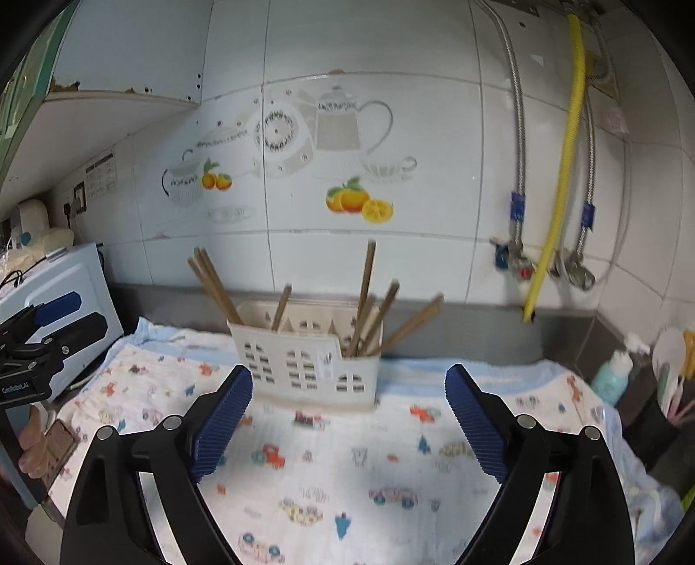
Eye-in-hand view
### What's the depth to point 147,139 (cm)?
35.7 cm from the camera.

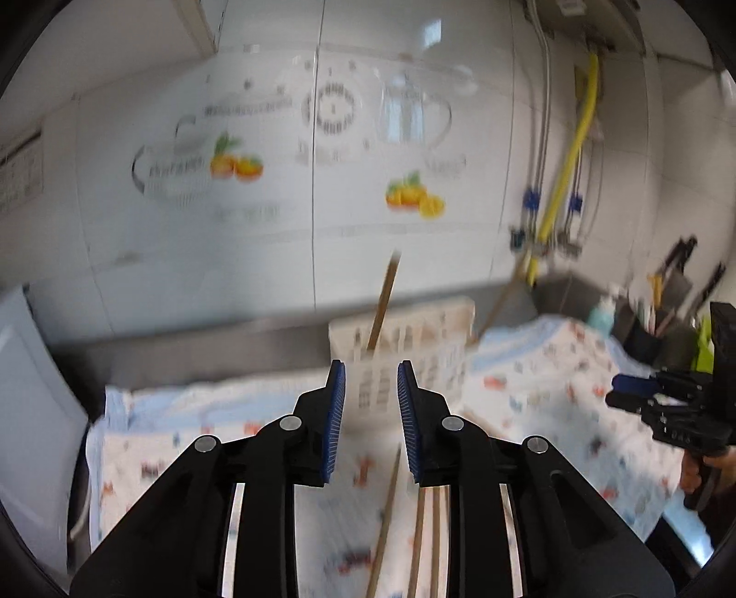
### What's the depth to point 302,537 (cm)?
21.1 cm from the camera.

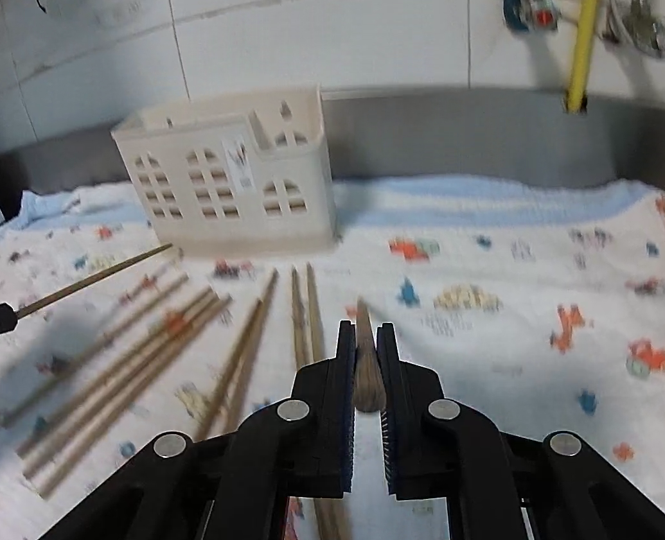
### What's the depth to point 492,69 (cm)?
35.9 cm from the camera.

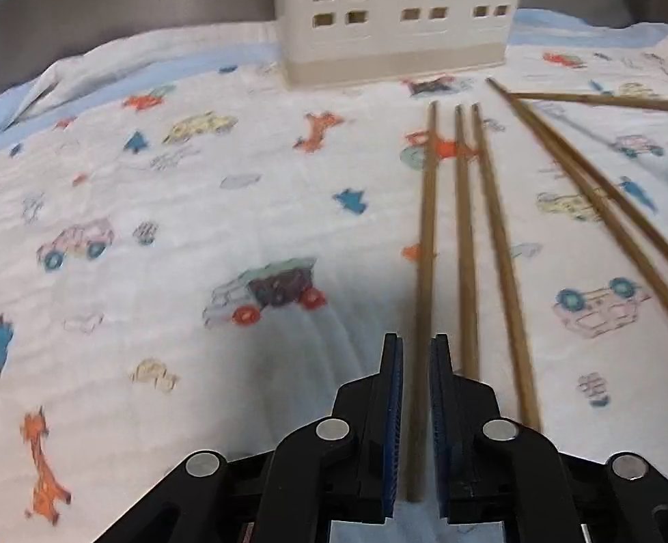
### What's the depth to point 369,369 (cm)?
15.9 cm from the camera.

